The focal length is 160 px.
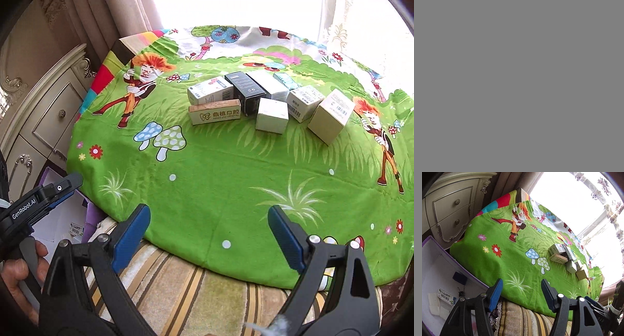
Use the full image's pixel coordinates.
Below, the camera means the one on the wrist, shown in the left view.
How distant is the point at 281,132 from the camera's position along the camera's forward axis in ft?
0.723

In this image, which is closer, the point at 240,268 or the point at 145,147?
the point at 240,268

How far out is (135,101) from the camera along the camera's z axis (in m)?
0.323

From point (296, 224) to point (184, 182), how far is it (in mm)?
152

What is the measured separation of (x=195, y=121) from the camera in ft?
0.816

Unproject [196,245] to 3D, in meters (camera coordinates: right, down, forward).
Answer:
(-0.015, 0.098, 0.164)

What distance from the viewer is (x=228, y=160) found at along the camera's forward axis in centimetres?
21.4

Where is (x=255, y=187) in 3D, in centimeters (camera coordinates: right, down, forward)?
(5.7, 3.3, 19.1)

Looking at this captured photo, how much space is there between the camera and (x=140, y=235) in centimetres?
9.1

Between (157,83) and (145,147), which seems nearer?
(145,147)

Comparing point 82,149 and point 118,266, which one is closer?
point 118,266

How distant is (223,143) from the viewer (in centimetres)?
23.0

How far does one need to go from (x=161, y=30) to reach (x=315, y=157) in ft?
1.906

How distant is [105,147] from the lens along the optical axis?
258 mm

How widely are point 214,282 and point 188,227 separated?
2.87 inches

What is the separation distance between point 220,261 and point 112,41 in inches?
24.36

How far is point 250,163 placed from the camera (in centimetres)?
20.8
